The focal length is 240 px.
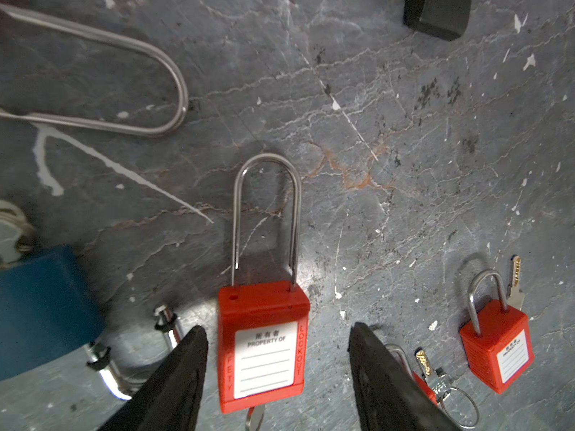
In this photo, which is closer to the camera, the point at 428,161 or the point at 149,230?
the point at 149,230

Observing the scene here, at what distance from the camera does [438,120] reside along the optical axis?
0.448 ft

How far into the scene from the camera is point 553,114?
170 mm

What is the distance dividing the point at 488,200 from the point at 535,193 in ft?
0.161

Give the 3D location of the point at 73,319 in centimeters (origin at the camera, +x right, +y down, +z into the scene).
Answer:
(-7.6, 3.5, 8.5)

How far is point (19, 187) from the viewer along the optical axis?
0.080m

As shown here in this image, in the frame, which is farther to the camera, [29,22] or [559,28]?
[559,28]

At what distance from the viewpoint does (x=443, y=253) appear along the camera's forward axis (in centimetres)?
16.1

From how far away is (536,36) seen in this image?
5.85 inches

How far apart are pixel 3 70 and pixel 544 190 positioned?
303 mm

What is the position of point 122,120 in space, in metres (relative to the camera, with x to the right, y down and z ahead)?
(-0.062, -0.033, 0.086)

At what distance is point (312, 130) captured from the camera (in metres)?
0.112

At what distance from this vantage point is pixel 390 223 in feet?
0.461

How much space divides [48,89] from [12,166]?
0.091 feet

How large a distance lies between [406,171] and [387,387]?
4.09 inches

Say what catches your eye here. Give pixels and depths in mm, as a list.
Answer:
- red long-shackle padlock (262,358): 106 mm

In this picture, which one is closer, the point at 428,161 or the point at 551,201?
the point at 428,161

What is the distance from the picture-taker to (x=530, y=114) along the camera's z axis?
162mm
